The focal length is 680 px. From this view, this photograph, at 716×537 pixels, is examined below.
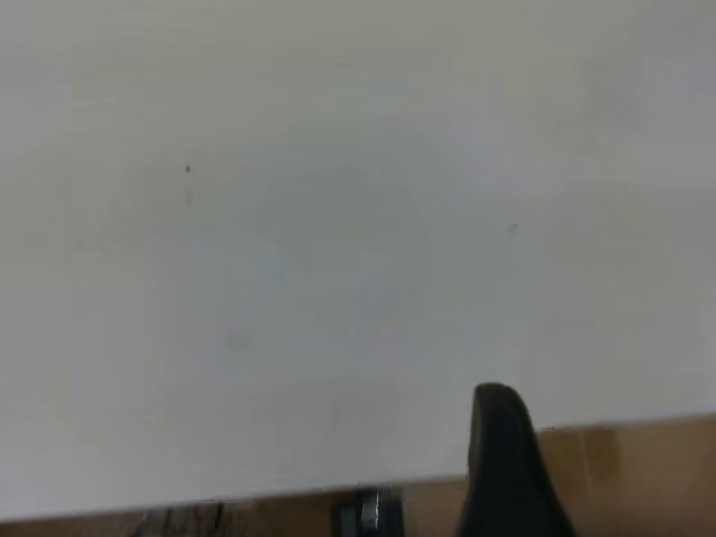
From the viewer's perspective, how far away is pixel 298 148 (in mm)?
511

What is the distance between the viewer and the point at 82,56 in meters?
0.527

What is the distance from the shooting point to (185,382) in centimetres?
46.3

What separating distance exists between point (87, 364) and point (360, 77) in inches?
11.30

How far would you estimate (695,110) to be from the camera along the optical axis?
0.523 meters

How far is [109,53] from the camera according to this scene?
528 millimetres

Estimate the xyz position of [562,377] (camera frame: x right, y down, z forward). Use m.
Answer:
(0.133, 0.069, 0.467)

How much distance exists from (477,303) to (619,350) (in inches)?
3.98

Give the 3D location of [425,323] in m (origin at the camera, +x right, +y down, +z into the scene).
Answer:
(0.042, 0.033, 0.476)

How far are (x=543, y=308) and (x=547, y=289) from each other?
14mm

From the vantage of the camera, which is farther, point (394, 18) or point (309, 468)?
point (394, 18)

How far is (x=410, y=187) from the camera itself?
0.504 metres

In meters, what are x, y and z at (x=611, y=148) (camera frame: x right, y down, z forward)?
(0.183, -0.096, 0.514)

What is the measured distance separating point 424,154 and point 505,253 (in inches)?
3.74

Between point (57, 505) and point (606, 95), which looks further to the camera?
point (606, 95)

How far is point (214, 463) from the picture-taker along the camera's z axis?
449 millimetres

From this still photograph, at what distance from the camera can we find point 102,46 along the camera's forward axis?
530mm

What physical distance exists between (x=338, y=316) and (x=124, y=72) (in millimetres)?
250

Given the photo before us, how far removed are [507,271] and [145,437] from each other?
0.271 m

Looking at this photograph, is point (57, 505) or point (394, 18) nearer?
point (57, 505)

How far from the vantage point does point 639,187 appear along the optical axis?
0.506 m
